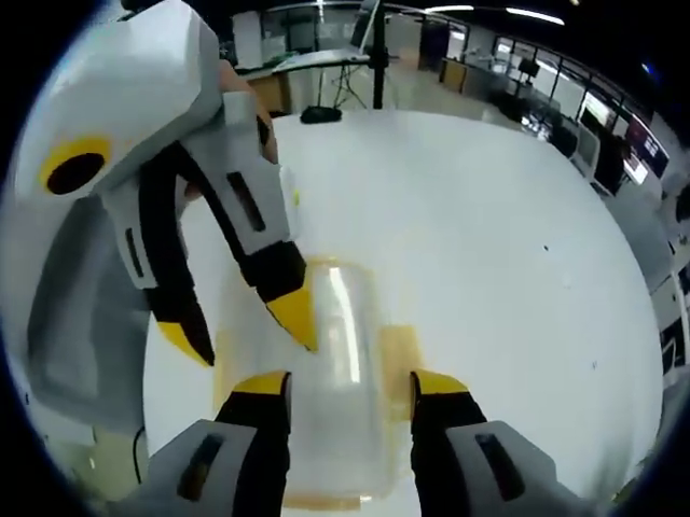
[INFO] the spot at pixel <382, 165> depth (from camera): 36 cm
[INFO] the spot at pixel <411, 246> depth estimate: 26 cm
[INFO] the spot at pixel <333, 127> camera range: 44 cm
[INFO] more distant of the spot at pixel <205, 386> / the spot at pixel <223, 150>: The spot at pixel <205, 386>
